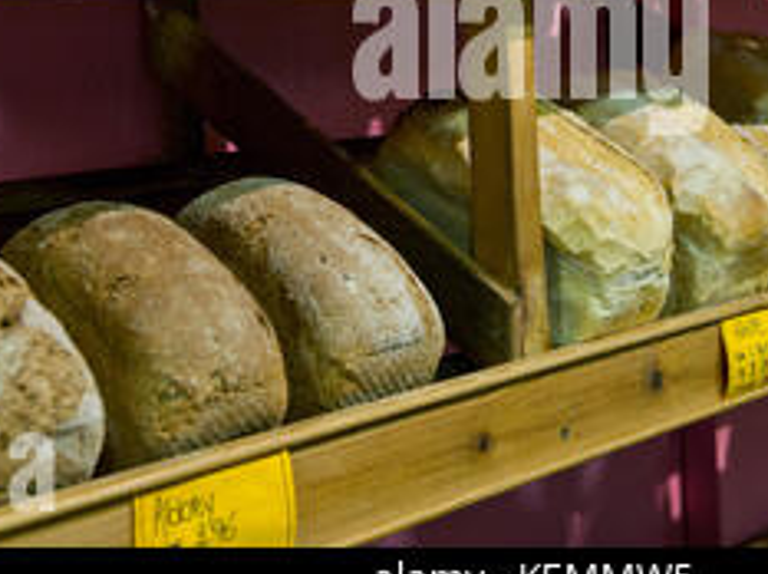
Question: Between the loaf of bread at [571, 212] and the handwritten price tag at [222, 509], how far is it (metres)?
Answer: 0.379 metres

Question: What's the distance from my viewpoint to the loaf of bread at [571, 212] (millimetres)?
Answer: 1572 millimetres

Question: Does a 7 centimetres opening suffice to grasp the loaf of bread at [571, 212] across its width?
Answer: no

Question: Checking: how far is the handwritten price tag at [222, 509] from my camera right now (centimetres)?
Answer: 130.0 centimetres

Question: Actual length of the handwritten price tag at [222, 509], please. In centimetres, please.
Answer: 9.7 centimetres

